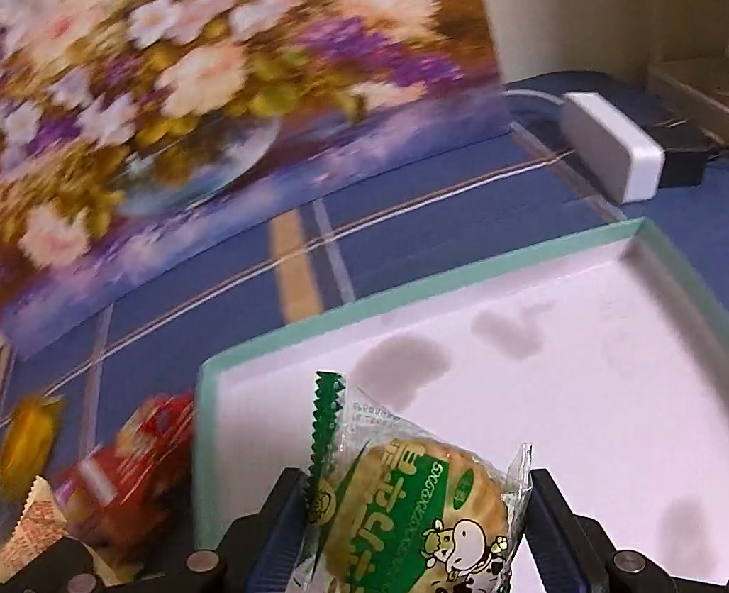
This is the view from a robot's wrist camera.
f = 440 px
### How far from the camera would you say pixel x=412, y=253 is?
30.6 cm, roughly.

### In terms of distance to the camera, which is greater: pixel x=499, y=554 or pixel x=142, y=120?
That's pixel x=142, y=120.

### Quick one: depth of pixel x=647, y=413?
Somewhere near 18.3 cm.

